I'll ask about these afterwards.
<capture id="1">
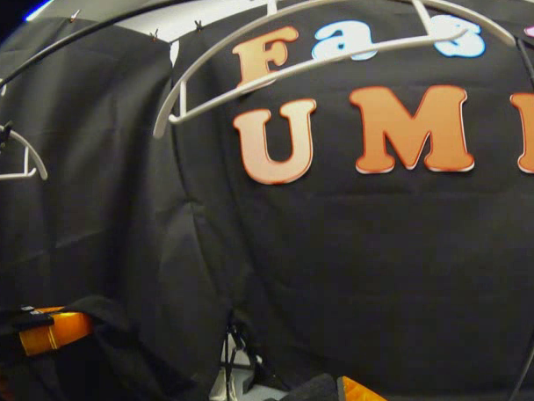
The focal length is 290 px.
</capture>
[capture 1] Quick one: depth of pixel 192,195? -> 104.9 centimetres
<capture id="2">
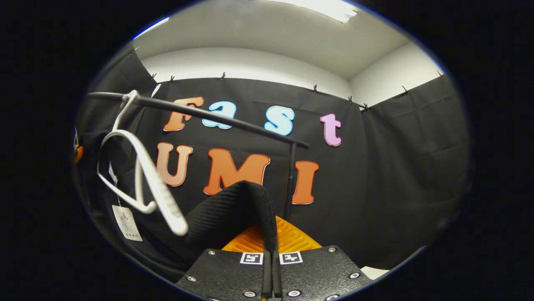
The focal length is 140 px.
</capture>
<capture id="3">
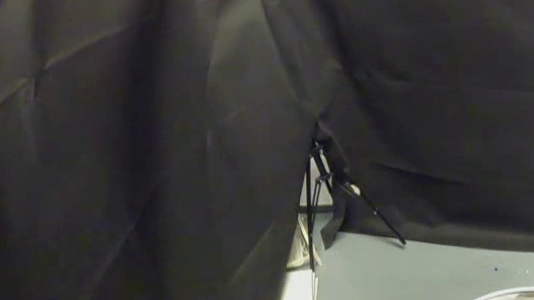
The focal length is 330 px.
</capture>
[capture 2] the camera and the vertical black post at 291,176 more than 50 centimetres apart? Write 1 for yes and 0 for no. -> 0
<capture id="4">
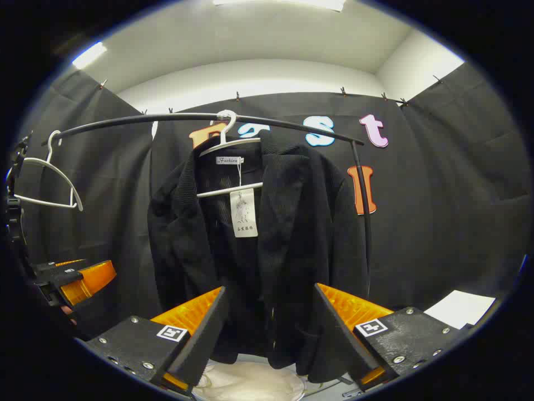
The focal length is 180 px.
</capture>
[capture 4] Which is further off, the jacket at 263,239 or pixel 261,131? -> pixel 261,131
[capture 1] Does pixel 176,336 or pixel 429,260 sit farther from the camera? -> pixel 176,336
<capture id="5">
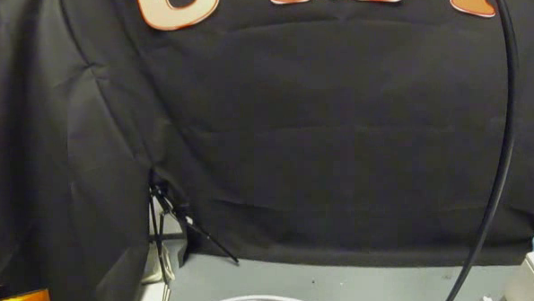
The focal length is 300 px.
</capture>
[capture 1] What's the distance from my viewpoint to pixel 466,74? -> 65.4 centimetres
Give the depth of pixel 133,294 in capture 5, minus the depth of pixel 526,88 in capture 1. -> 33.2 centimetres
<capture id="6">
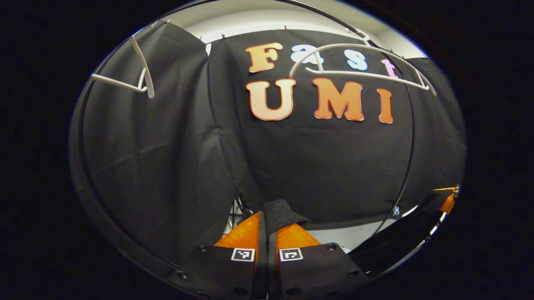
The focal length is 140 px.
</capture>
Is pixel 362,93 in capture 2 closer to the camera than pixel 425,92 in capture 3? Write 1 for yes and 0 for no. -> 0
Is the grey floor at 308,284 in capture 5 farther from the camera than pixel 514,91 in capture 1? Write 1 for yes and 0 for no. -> 1
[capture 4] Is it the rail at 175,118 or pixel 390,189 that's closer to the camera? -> the rail at 175,118
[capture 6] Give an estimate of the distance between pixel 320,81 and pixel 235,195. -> 109.5 centimetres
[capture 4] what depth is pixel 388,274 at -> 84.0 centimetres
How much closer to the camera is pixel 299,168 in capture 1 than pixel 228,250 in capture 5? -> 17.9 centimetres
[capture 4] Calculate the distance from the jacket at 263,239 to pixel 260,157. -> 17.5 centimetres
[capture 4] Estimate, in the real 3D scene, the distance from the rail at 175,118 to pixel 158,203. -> 20.8 centimetres
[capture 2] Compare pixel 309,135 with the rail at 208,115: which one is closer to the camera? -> the rail at 208,115
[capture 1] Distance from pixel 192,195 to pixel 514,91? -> 121.1 centimetres
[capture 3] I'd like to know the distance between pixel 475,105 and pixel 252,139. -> 57.3 centimetres
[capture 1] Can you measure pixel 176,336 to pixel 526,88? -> 161.1 centimetres
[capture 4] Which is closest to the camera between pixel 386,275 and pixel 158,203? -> pixel 158,203
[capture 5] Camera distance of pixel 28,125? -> 67.6 centimetres
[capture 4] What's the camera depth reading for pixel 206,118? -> 32.6 centimetres
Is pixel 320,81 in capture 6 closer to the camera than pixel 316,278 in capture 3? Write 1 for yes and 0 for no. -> 1
